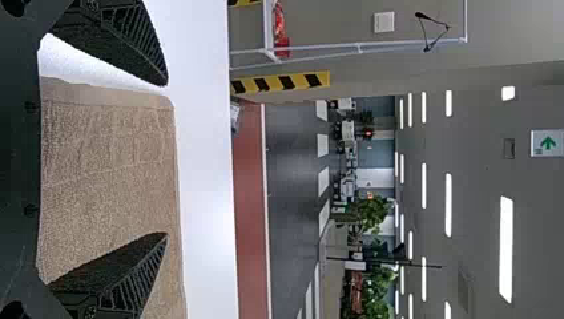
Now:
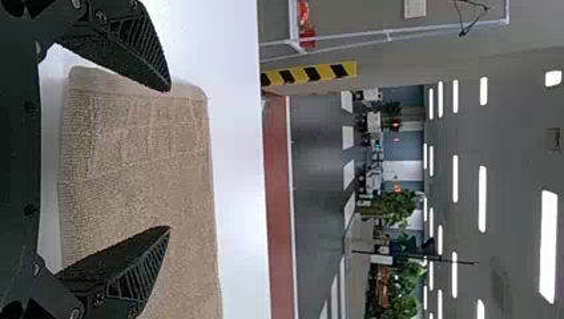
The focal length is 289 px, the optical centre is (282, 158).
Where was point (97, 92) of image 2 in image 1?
[55, 101]
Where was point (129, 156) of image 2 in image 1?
[90, 165]
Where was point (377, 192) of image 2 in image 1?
[350, 198]
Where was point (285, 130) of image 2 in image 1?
[260, 137]
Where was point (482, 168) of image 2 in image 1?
[448, 175]
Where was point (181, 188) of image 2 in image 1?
[145, 196]
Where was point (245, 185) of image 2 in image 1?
[213, 193]
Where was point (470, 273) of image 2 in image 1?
[438, 276]
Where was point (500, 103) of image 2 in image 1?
[464, 114]
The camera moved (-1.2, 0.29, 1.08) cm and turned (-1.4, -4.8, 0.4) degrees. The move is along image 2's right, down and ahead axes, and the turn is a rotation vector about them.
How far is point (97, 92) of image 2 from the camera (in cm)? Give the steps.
Same point in image 1: (55, 101)
Lens distortion: small
Corrected for the turn = (55, 101) rotated by (1.4, 4.8, -0.4) degrees = (90, 99)
Parallax in x = 90 - 97 = -7 px, too small to triangulate
Estimated depth ≈ 20.9 cm
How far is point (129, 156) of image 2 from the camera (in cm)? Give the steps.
Same point in image 1: (90, 165)
Lens distortion: small
Corrected for the turn = (90, 165) rotated by (1.4, 4.8, -0.4) degrees = (123, 159)
Parallax in x = 123 - 129 = -6 px, too small to triangulate
Estimated depth ≈ 23.5 cm
